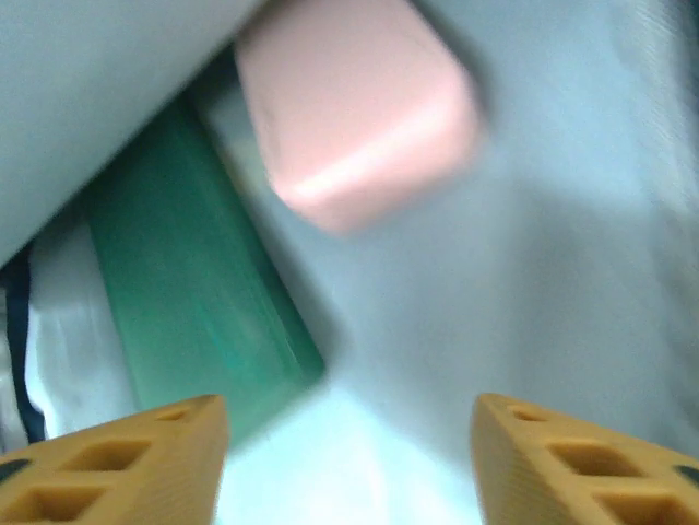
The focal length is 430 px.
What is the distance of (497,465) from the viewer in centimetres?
8.0

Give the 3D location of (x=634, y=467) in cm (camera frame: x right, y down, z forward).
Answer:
(4.3, 3.1, 6.4)

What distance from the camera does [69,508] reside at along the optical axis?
0.199 feet

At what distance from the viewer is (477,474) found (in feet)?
0.301

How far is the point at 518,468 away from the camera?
0.071 meters

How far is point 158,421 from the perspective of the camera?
77 mm

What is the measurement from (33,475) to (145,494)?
0.017 metres

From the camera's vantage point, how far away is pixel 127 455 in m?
0.073

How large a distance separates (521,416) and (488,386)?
48 mm

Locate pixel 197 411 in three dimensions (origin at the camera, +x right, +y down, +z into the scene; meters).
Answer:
(-0.028, 0.029, 0.081)

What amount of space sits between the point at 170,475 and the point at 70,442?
1.8 cm

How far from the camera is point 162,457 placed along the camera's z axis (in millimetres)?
66

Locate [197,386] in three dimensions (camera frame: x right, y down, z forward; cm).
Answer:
(-5.4, 4.5, 15.4)

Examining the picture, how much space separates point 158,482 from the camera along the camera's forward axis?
0.064 meters

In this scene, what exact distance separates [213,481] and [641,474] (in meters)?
0.076

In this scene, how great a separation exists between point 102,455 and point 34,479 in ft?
0.042

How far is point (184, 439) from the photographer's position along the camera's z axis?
0.239ft
